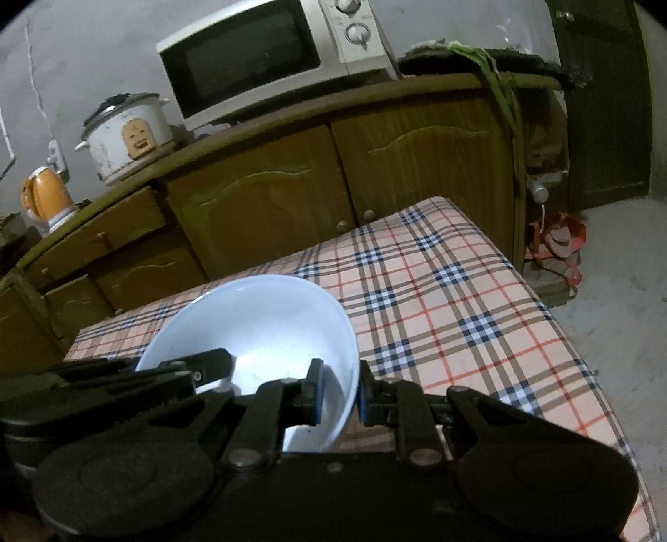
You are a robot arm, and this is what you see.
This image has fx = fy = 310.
Q1. For my depth test, please say which of the spot at <413, 299> and the spot at <234, 231> is the farther object.
A1. The spot at <234, 231>.

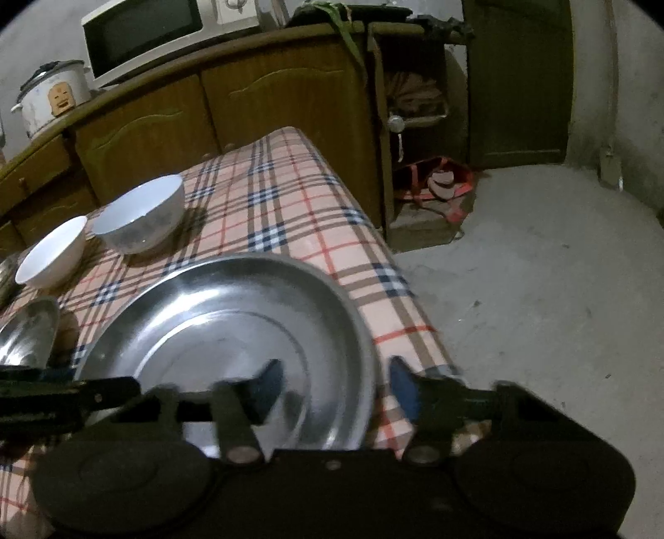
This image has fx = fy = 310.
Q2. For my depth test, please say which of the spot at <498, 239> and the spot at <125, 252> is the farther object.
A2. The spot at <498, 239>.

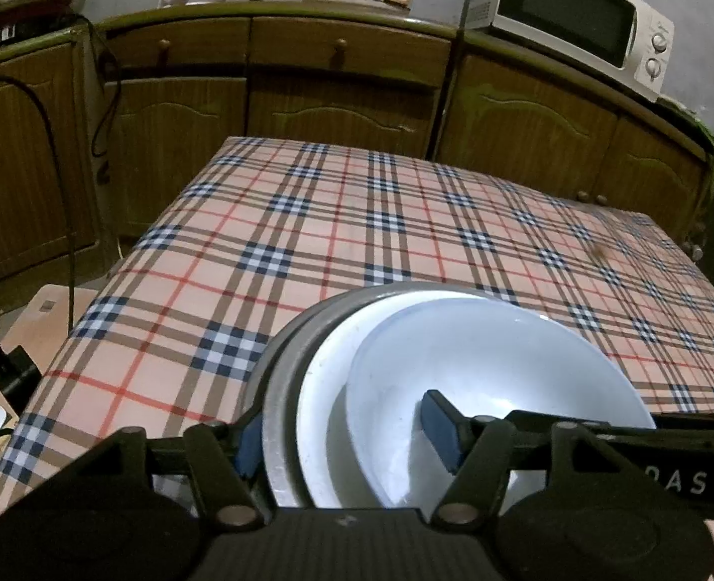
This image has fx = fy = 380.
Q3. For my depth test, please say which of the spot at <506, 323> and the spot at <235, 95> is the farther object.
A3. The spot at <235, 95>.

